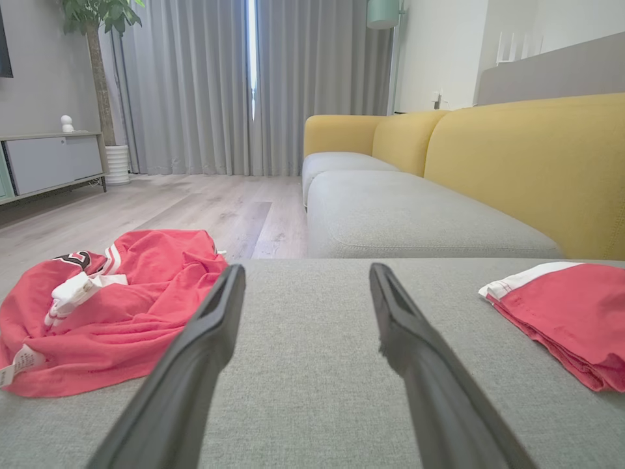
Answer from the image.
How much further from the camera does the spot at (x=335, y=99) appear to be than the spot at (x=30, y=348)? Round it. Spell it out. three hundred thirty-four centimetres
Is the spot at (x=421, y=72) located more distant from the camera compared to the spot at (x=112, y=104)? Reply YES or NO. NO
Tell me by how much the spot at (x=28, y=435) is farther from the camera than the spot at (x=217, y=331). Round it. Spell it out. thirteen centimetres
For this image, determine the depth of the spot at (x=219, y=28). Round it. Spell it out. three hundred thirty-two centimetres
